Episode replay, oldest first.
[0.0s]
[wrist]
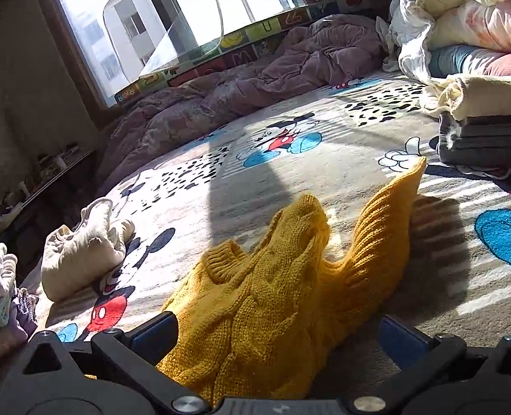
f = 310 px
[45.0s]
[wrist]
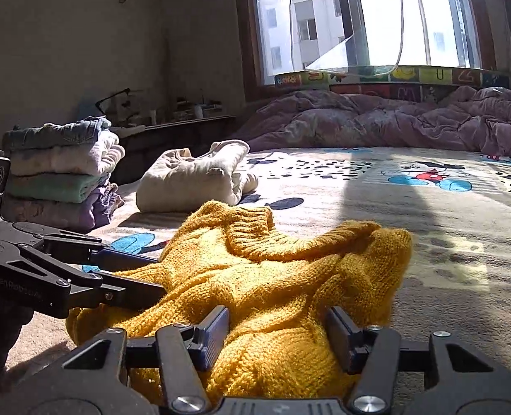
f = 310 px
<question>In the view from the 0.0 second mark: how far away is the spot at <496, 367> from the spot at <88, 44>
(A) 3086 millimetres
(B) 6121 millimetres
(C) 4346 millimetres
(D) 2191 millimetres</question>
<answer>(D)</answer>
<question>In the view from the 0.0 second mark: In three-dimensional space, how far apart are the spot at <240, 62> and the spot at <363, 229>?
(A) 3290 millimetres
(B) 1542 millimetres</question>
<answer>(B)</answer>
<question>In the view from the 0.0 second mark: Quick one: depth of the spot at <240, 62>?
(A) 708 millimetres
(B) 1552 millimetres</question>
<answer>(B)</answer>
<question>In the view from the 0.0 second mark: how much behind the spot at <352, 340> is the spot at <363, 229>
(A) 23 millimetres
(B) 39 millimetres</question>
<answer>(B)</answer>
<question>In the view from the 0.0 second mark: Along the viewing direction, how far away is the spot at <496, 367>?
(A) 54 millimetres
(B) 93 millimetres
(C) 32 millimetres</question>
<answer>(A)</answer>
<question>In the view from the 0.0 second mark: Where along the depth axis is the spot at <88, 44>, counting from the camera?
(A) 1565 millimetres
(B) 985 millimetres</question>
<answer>(A)</answer>
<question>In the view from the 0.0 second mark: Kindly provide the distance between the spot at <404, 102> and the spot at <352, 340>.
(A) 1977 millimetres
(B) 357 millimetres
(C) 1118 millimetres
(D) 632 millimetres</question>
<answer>(D)</answer>
